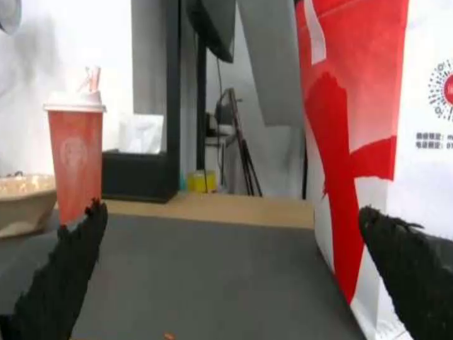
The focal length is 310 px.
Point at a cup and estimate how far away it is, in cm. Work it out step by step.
Pixel: (74, 112)
Opposite edges: (53, 159), (101, 152)
Apparent span = sqrt((101 - 53)**2 + (159 - 152)**2) = 49 px
Physical span ~ 6.9 cm
Depth = focal length * physical span / apparent span = 310 * 6.9 / 49 = 43.7 cm
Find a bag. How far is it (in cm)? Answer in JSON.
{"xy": [406, 65], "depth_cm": 27.5}
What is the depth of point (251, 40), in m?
2.025
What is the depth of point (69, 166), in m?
0.452
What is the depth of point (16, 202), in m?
0.524
